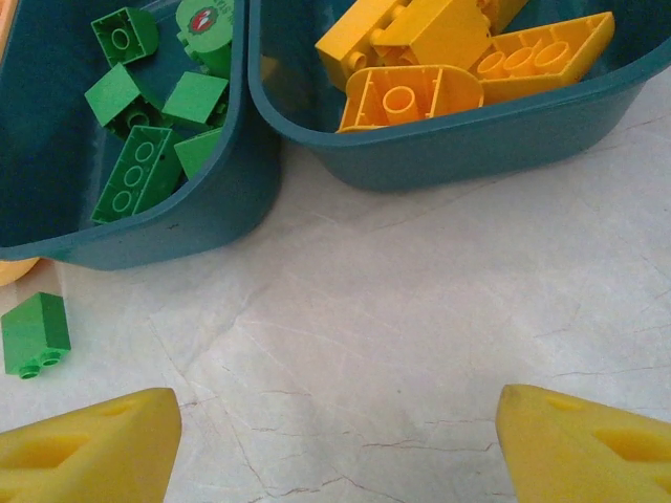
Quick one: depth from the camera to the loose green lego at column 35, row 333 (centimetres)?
24 cm.
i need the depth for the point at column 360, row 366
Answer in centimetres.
18 cm.
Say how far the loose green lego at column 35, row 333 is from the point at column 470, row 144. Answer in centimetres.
25 cm.
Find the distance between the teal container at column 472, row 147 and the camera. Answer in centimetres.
15 cm.
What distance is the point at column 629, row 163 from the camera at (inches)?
7 in.
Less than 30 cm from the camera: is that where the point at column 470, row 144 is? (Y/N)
Y.
